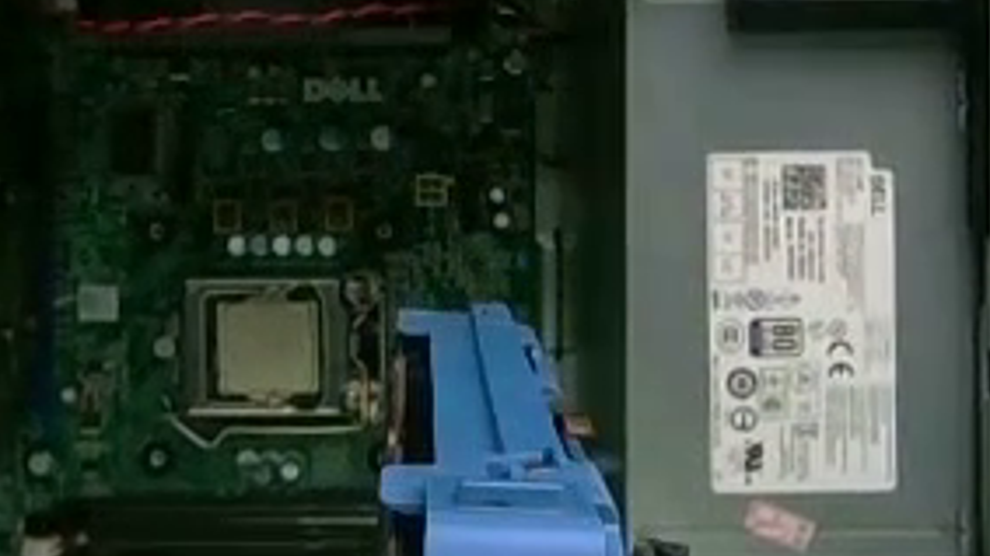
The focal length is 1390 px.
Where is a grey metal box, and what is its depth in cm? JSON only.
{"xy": [799, 257], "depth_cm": 31.5}
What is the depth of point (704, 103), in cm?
31.6
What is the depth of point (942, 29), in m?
0.314
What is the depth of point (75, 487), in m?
0.454
